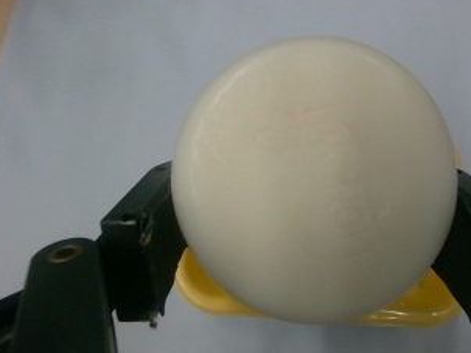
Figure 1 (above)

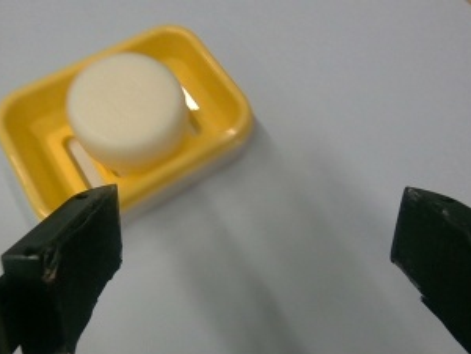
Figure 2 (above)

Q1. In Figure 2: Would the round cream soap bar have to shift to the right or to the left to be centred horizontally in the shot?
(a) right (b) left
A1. a

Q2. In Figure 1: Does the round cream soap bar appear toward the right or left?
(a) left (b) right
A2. b

